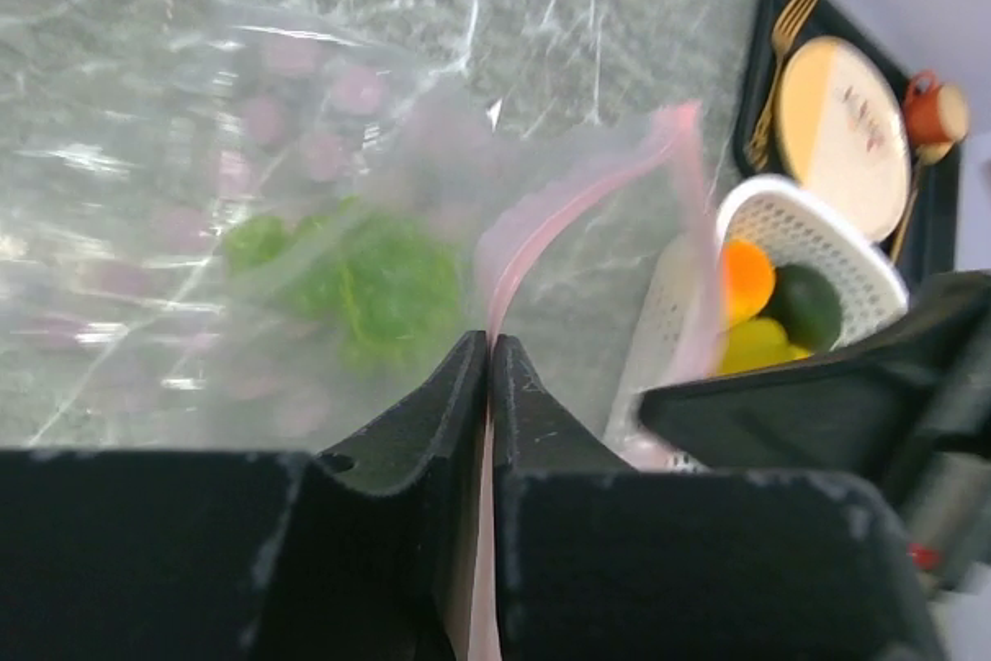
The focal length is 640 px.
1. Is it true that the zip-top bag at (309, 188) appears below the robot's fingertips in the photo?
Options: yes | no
no
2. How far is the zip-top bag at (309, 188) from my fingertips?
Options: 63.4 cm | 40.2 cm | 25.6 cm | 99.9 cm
25.6 cm
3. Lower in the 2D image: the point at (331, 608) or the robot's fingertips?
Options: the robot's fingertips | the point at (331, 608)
the point at (331, 608)
